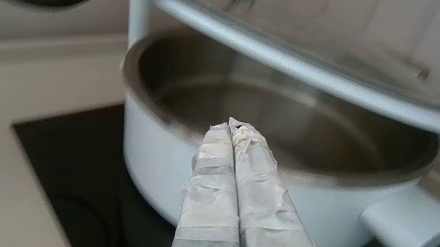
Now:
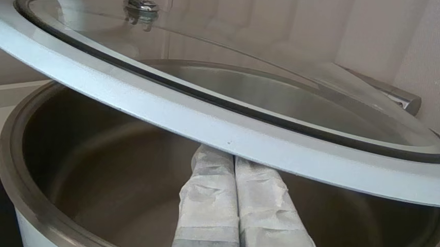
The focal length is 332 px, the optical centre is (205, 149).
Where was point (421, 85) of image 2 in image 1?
[437, 58]
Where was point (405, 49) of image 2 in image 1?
[428, 27]
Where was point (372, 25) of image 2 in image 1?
[402, 4]
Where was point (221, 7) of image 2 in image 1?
out of view
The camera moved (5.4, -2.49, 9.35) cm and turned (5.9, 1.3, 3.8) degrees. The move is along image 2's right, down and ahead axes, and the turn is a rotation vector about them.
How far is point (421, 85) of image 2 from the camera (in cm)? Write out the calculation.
Match in image 1: (437, 58)
Lens distortion: small
Corrected for the turn = (437, 58) rotated by (-5.9, -1.3, -3.8) degrees = (415, 81)
Shift in x = 415 - 421 = -6 px, too small to triangulate
Depth ≈ 35.6 cm
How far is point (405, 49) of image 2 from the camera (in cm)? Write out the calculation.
Match in image 1: (428, 27)
Lens distortion: small
Corrected for the turn = (428, 27) rotated by (-5.9, -1.3, -3.8) degrees = (403, 53)
Shift in y = 53 - 49 = 4 px, too small to triangulate
Depth ≈ 36.1 cm
